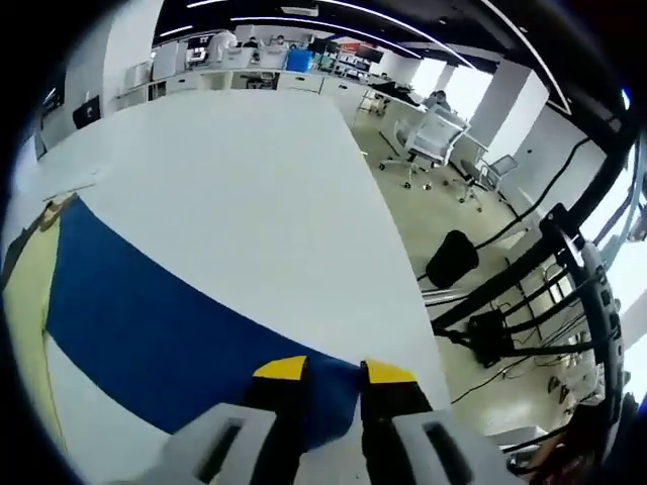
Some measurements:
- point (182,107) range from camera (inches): 13.7
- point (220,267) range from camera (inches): 5.8
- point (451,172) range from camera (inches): 110.1
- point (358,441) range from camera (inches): 3.8
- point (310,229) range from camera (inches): 7.6
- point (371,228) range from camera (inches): 8.5
